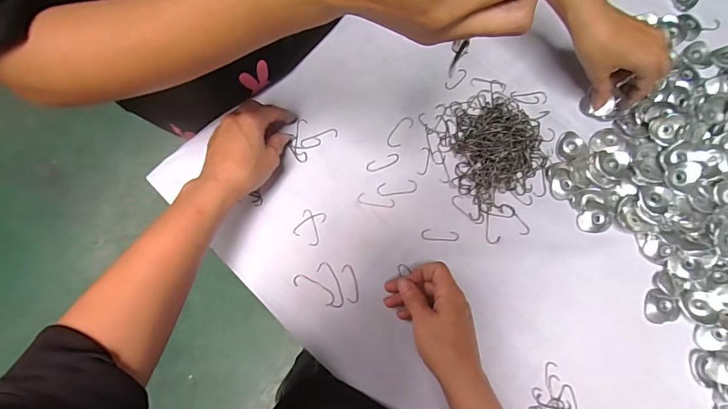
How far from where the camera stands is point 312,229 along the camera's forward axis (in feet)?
1.450

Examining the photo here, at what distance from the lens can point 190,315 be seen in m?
1.178

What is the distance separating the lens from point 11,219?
1.309m

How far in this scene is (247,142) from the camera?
0.372 m

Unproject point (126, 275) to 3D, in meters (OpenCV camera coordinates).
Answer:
(-0.171, 0.051, 0.285)

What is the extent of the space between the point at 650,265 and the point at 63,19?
565mm

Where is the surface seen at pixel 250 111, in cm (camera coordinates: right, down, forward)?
(-11.3, -9.3, 39.5)

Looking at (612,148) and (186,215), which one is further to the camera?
(612,148)

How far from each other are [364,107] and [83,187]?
1.298 meters

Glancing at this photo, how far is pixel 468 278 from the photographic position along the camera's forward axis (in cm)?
43.3

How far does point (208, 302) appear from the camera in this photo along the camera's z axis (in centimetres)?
118.2

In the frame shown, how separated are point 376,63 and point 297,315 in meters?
0.310

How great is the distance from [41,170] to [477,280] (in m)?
1.535

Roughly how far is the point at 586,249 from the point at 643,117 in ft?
0.579

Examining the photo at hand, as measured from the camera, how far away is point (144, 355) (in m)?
0.281

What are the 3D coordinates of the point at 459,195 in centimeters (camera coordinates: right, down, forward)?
(10.9, -1.0, 45.1)

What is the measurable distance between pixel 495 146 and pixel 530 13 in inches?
9.67

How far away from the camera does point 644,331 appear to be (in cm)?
42.3

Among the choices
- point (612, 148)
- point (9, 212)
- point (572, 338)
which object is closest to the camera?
point (572, 338)

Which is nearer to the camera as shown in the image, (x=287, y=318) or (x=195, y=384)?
(x=287, y=318)

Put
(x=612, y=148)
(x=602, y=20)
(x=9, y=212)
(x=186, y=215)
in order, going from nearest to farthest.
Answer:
(x=186, y=215)
(x=602, y=20)
(x=612, y=148)
(x=9, y=212)

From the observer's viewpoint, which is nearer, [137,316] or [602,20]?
[137,316]

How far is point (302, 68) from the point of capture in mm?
486
